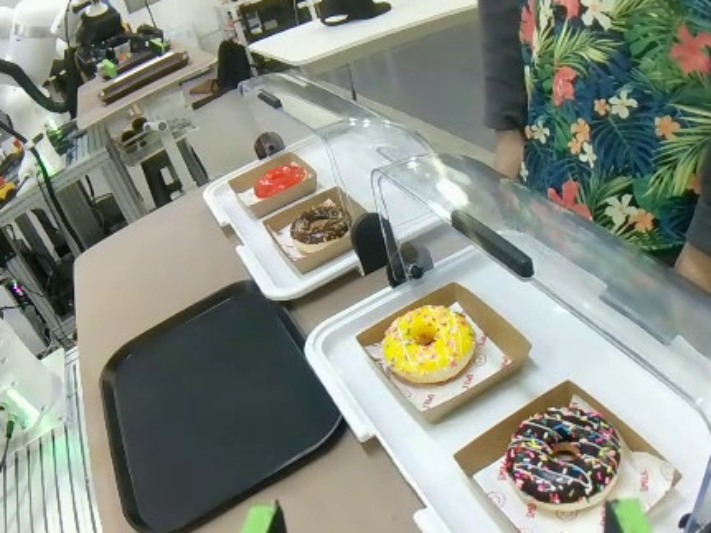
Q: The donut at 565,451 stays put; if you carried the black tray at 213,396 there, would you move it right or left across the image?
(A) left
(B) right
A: (B)
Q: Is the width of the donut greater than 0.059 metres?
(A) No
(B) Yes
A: (B)
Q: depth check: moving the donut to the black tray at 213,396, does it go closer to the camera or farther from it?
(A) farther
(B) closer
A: (A)
